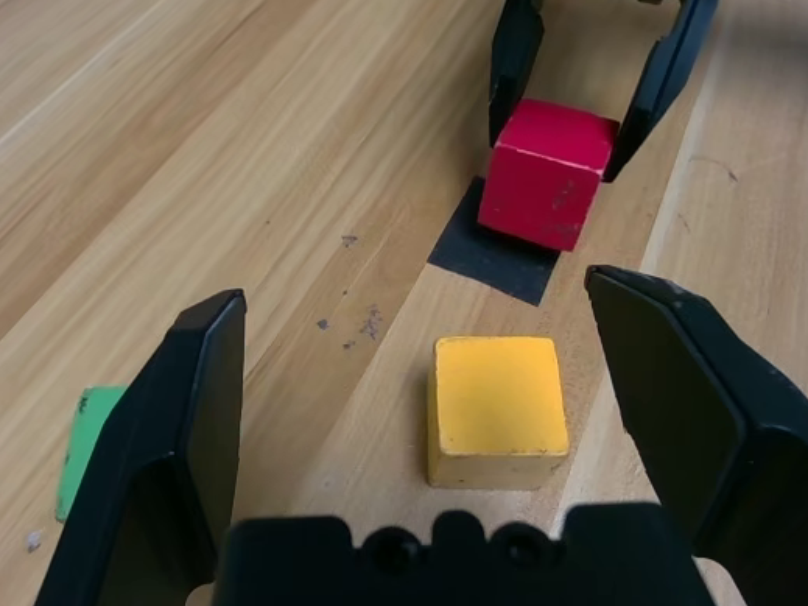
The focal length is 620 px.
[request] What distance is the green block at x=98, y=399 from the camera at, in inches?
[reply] about 7.8in
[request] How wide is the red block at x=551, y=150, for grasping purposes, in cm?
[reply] about 4.1cm
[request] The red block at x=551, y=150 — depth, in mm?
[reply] about 231mm
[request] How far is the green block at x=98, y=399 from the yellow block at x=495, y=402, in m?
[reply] about 0.127m
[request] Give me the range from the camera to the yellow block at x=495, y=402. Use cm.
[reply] about 19.4cm
